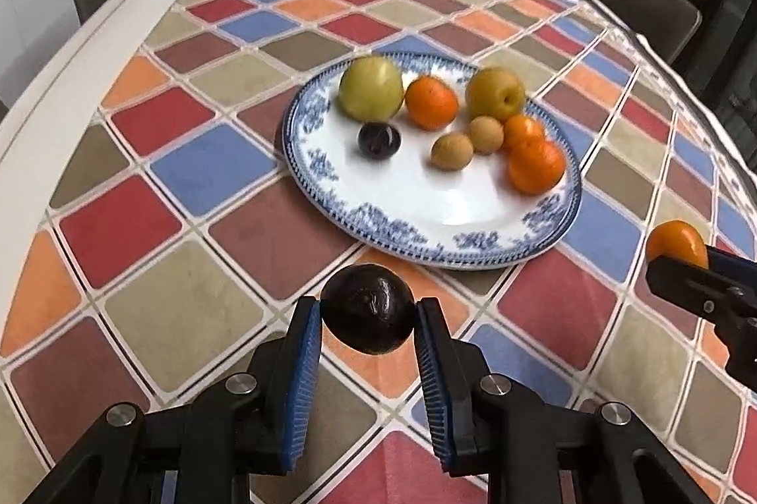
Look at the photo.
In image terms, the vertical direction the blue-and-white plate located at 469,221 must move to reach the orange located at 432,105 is up.
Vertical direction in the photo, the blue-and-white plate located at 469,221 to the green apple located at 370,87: up.
